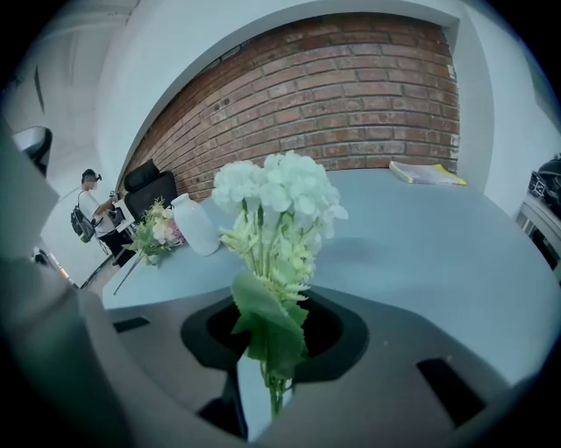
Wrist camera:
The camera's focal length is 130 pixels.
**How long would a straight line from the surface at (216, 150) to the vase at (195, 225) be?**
65.6 centimetres

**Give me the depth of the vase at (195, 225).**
22.1 centimetres

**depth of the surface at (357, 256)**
17.2 centimetres

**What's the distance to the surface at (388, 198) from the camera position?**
27.0 centimetres

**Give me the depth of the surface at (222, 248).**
26.1 centimetres

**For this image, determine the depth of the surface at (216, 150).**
68.4 centimetres

